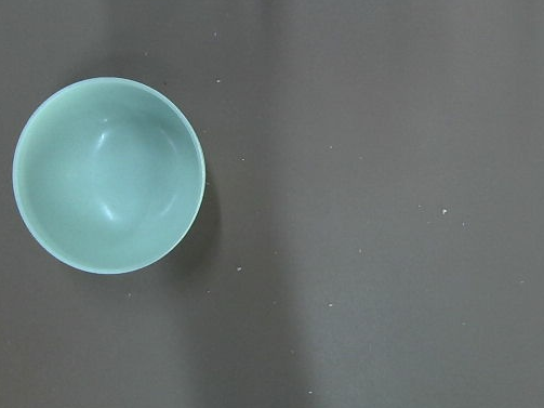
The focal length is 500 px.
Give me the width of the bowl at x=109, y=163, please. No need to be exact. Answer in a sentence.
The bowl at x=109, y=163 is approximately 13 cm in width.

The bowl at x=109, y=163 — depth? No need to be exact. Answer in a sentence.
The scene depth at the bowl at x=109, y=163 is 39 cm.

